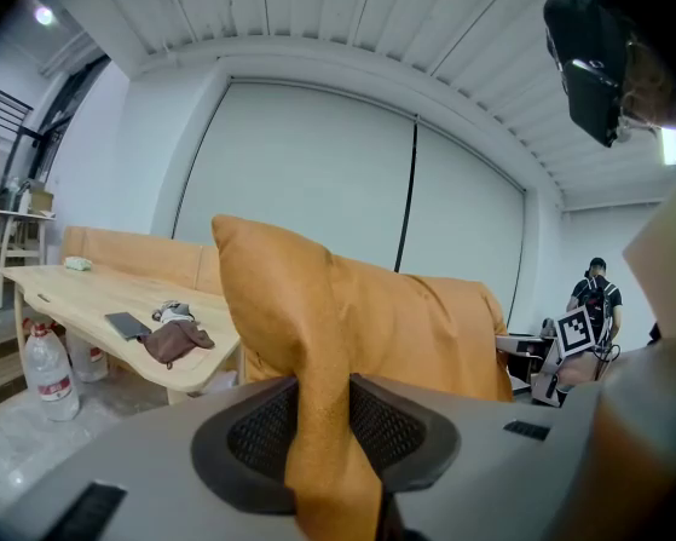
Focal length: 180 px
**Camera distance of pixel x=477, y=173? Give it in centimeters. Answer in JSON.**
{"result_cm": 156.5}

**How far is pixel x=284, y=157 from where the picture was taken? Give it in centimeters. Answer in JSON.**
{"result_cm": 121.2}

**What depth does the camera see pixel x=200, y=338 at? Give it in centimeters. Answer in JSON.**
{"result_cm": 34.3}

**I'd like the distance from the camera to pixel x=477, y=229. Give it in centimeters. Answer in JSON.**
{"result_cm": 155.5}

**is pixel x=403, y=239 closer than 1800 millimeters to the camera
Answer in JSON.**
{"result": true}

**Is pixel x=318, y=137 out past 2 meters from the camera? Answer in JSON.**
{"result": false}

